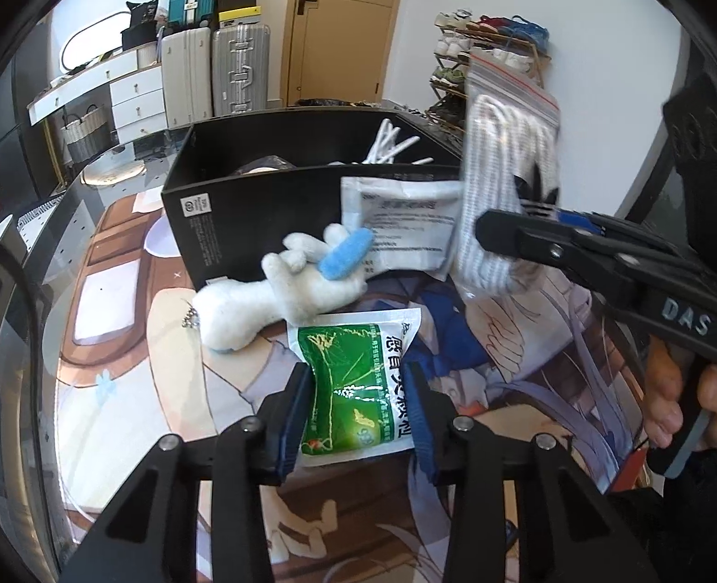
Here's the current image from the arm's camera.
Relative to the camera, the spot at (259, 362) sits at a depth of 0.132 meters.
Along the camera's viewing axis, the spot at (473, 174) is 0.109 meters out.
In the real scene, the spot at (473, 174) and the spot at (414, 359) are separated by 0.097 meters, point to point.
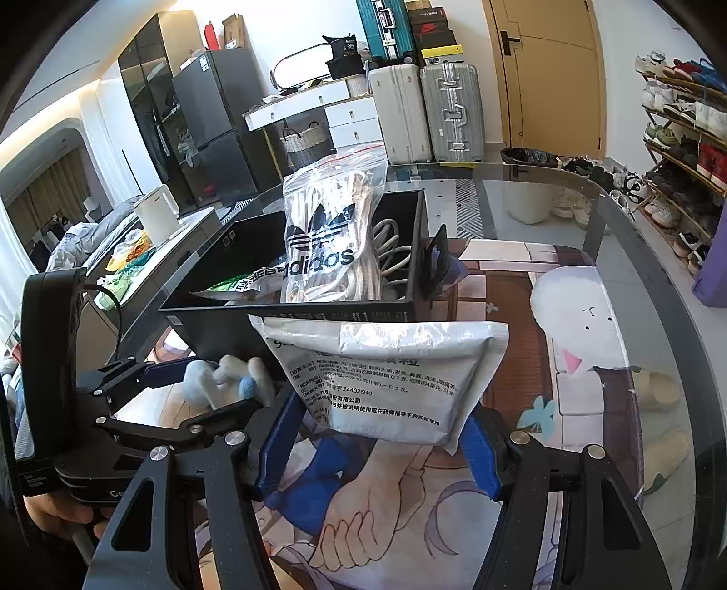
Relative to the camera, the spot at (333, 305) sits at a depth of 0.119 meters.
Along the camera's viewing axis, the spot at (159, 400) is 0.191 meters out.
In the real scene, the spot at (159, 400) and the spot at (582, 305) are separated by 0.374 meters, point to point.
